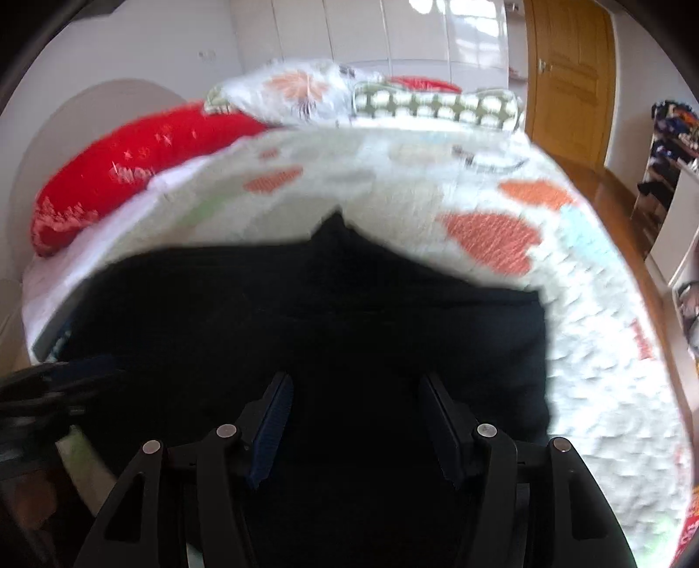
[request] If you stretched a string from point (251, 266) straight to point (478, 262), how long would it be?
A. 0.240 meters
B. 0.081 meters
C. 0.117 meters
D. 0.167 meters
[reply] D
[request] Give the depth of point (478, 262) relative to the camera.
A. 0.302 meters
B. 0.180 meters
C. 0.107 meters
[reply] B
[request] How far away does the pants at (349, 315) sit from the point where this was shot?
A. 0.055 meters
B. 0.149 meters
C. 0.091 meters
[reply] B
